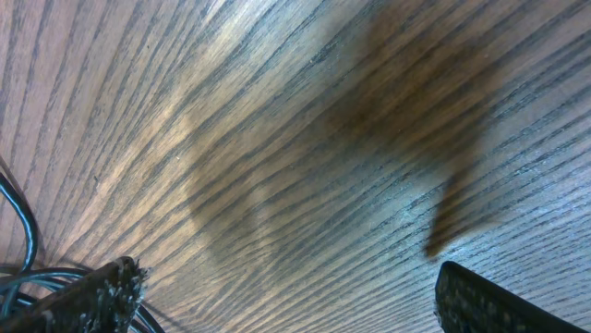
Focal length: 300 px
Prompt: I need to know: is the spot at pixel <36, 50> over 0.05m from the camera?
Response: yes

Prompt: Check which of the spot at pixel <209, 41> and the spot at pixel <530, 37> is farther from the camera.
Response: Of the spot at pixel <209, 41> and the spot at pixel <530, 37>, the more distant from the viewpoint is the spot at pixel <209, 41>.

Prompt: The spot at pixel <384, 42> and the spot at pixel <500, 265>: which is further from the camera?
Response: Between the spot at pixel <500, 265> and the spot at pixel <384, 42>, the one that lies farther from the camera is the spot at pixel <500, 265>.

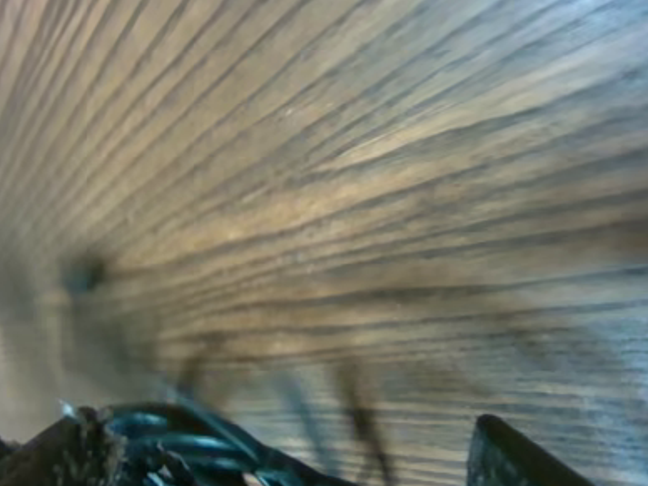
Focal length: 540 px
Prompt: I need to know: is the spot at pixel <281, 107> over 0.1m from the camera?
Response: yes

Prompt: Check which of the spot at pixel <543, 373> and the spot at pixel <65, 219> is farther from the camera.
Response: Of the spot at pixel <543, 373> and the spot at pixel <65, 219>, the more distant from the viewpoint is the spot at pixel <65, 219>.

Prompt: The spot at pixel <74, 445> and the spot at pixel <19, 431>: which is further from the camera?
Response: Between the spot at pixel <19, 431> and the spot at pixel <74, 445>, the one that lies farther from the camera is the spot at pixel <19, 431>.

